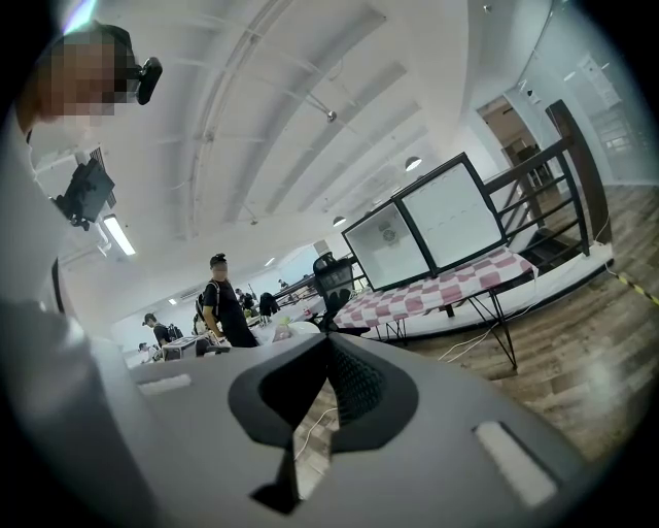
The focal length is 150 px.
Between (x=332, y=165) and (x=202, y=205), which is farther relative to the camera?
(x=332, y=165)

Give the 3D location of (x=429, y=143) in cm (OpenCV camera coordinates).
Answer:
(307.6, -363.6, 364.0)

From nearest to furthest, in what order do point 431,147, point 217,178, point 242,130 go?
point 242,130
point 217,178
point 431,147

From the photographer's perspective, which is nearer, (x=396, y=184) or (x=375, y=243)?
(x=375, y=243)

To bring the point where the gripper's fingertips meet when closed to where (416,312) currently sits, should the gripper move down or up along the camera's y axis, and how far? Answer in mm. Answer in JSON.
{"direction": "down", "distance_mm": 198}

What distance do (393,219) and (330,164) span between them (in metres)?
3.967

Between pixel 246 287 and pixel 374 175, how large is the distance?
19.175ft

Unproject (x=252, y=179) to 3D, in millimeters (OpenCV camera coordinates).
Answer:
(-1770, -1865, 3109)

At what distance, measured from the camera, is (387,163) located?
4.626m

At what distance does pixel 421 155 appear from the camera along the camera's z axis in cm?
394.9

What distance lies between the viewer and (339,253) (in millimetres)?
5715

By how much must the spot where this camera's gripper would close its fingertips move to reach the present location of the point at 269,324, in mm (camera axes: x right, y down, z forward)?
(-781, 758, 1751)

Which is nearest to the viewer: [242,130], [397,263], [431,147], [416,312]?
[416,312]

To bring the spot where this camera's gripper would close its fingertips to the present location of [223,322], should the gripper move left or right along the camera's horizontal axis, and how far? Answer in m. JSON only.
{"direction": "left", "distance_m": 1.215}

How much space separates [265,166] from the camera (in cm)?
303.4

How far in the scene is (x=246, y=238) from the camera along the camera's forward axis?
4.559m

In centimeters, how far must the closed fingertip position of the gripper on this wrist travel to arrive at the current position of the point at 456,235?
81.9

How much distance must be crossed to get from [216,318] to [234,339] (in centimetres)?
32.2

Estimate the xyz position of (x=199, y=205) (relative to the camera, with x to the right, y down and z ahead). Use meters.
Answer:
(-2.813, -1.199, 2.657)

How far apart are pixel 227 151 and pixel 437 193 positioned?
3.343 m

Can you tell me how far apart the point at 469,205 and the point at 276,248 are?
5106mm

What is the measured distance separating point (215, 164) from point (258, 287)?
150.88 inches

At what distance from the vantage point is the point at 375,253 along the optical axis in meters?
1.182

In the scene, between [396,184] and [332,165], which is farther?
[396,184]

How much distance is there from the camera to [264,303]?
293.4cm

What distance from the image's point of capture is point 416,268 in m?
0.864

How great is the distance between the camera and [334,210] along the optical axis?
246.41 inches
